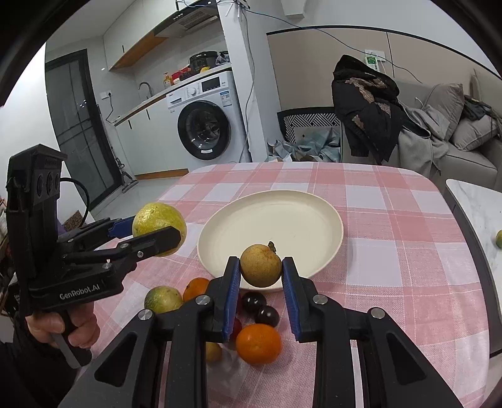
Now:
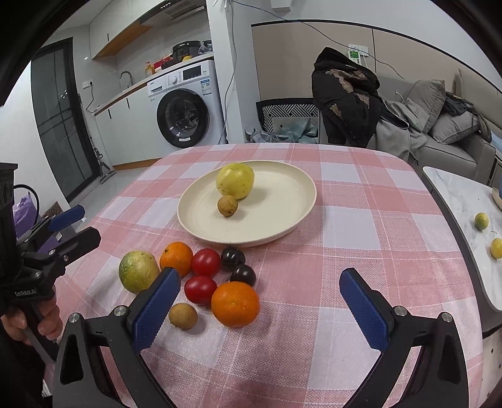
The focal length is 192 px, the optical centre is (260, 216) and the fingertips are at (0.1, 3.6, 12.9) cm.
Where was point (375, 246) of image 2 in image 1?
[397, 283]
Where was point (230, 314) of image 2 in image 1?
[254, 356]
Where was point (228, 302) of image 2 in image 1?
[252, 345]
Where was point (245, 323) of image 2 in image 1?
[267, 362]
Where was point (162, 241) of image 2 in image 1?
[186, 272]
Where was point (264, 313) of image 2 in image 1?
[285, 351]
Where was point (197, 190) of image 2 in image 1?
[219, 220]
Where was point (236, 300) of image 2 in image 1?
[259, 344]
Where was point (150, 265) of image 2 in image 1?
[176, 302]
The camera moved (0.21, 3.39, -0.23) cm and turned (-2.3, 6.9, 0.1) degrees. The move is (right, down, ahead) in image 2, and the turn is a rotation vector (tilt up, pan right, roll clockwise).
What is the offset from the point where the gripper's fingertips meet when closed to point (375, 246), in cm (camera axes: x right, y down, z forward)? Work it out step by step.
Same point in image 1: (397, 283)
Lens distortion: too large to triangulate
Depth ≈ 19.2 cm
Right of the camera ≈ 13.4 cm
Down from the camera ≈ 3.5 cm
Offset = (right, down, depth) - fingertips = (13.4, 3.5, 19.2) - (0.1, 3.6, 12.9) = (13.3, -0.1, 6.3) cm
Would closing now pinch that exact spot? no
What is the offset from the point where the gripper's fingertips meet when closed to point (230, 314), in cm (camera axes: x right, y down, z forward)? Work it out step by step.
Same point in image 1: (254, 356)
Lens distortion: too large to triangulate
Depth ≈ 13.2 cm
Right of the camera ≈ -2.2 cm
Down from the camera ≈ 7.5 cm
Offset = (right, down, depth) - fingertips = (-2.2, 7.5, 13.2) - (0.1, 3.6, 12.9) = (-2.3, 3.9, 0.3) cm
Would closing now pinch that exact spot? no
